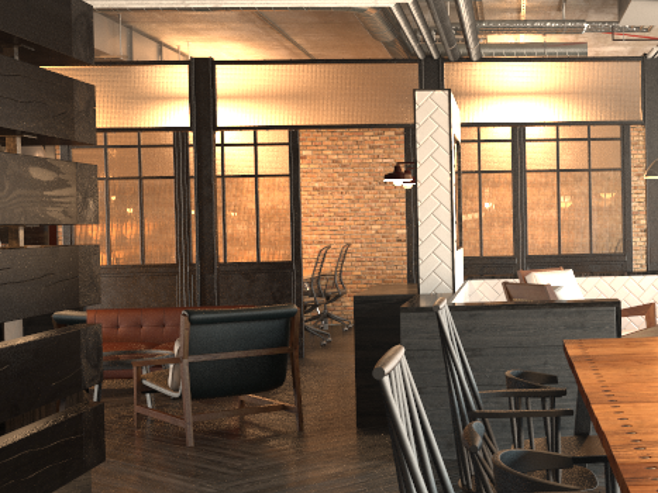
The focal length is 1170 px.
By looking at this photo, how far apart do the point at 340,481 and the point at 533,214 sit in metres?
5.92

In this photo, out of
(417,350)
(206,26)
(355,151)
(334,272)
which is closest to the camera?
(417,350)

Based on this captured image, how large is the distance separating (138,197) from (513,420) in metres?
8.32

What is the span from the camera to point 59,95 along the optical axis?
5697mm

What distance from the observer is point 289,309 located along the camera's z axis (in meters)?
7.48

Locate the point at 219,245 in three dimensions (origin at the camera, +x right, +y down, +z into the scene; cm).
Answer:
(-99, -1, 1184)

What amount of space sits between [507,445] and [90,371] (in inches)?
82.6

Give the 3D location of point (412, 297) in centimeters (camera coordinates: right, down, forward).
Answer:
(53, 32, 748)

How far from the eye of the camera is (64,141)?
19.4 ft

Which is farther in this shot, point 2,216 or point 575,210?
point 575,210

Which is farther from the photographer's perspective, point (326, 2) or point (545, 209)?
point (545, 209)

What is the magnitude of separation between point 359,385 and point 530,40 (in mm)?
5393

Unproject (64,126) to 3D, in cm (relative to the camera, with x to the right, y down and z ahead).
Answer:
(-114, -54, 574)

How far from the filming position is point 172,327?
10.1 meters

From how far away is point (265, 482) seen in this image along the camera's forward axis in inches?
239

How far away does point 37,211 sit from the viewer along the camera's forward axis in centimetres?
542

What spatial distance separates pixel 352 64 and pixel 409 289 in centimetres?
319

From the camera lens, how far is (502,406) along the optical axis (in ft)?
20.5

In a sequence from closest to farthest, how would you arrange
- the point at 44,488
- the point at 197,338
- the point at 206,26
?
the point at 44,488
the point at 197,338
the point at 206,26

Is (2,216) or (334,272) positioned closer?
(2,216)

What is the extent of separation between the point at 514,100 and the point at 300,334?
3.15 m

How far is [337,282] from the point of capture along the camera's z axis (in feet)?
50.6

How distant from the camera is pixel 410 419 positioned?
7.49 feet
